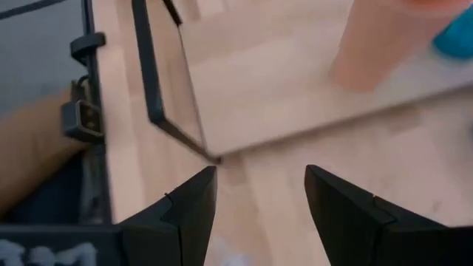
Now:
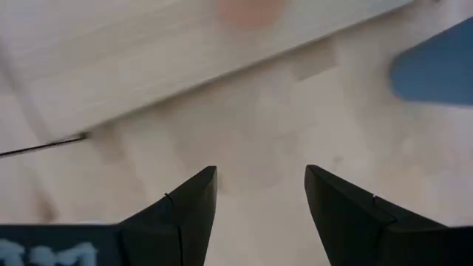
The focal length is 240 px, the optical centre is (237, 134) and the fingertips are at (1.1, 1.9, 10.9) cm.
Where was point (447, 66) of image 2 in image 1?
out of view
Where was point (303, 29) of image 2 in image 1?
[397, 93]
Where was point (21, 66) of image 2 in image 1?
[202, 106]
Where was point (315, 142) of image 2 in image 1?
[411, 187]
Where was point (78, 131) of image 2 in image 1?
[218, 154]
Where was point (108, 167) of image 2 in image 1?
[232, 191]
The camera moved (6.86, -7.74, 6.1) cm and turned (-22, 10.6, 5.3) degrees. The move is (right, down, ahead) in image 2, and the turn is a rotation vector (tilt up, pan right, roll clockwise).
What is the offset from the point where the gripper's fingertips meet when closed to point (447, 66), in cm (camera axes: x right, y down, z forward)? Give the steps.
Match in image 1: out of view, so can't triangulate
Estimated depth ≈ 17.2 cm
Right of the camera ≈ 15.3 cm
Down from the camera ≈ -5.0 cm
From the fingertips = (right, down, depth) - fingertips = (15.3, -5.0, 17.2) - (1.1, 1.9, 10.9) = (14.2, -6.9, 6.3) cm
Between the fingers? no
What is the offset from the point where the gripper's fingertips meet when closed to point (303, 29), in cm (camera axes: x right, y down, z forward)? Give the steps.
Match in image 1: (397, 93)
Lens distortion: small
With the camera's turn undone = (397, 93) rotated by (22, -10.6, -5.3) degrees = (349, -18)
Disparity in y = -18 - 29 = -47 px
Pixels from centre = -18 - 134 = -152 px
Depth = (focal length × move down - pixels from centre × move ahead) / disparity = (240 × (-7.74) - (-152) × 6.1) / (-47) = (-1857.6 - (-927.2)) / (-47) = -930.4 / (-47) = 19.8 cm
Right of the camera = (x - centre x) × depth / focal length = (303 - 237) × 19.8 / 240 = 5.4 cm
Down from the camera = (y - centre y) × depth / focal length = (29 - 134) × 19.8 / 240 = -8.7 cm
From the fingertips = (right, down, depth) - fingertips = (5.4, -8.7, 19.8) - (1.1, 1.9, 10.9) = (4.3, -10.6, 8.9) cm
Between the fingers? no
